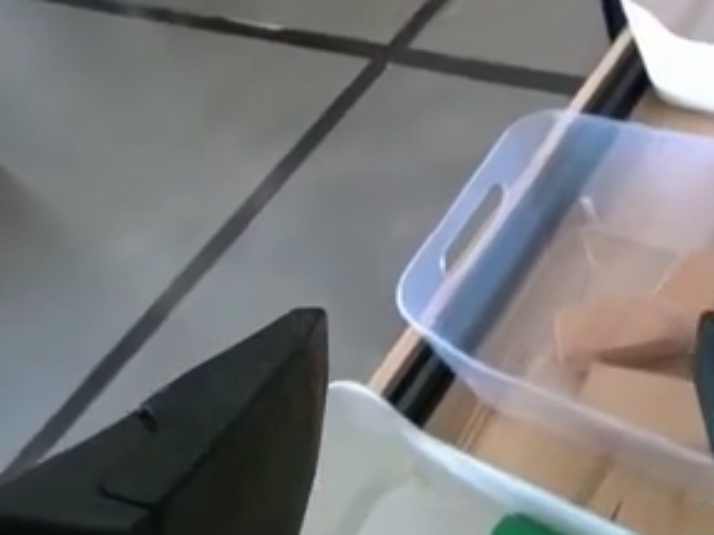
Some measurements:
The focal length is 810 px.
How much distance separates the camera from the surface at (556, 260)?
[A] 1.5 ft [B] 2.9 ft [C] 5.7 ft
A
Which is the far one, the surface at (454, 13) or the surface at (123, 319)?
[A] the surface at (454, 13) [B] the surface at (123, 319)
A
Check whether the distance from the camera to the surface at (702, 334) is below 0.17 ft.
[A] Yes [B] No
B
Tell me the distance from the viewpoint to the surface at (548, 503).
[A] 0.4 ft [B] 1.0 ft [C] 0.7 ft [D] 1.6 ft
B
